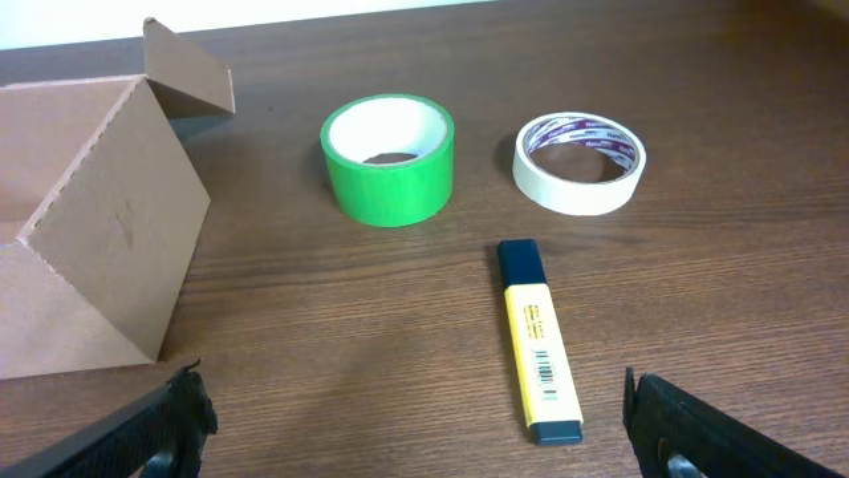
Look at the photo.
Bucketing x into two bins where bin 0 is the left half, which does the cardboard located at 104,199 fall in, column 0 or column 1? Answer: Column 0
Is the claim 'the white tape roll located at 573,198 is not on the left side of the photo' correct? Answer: Yes
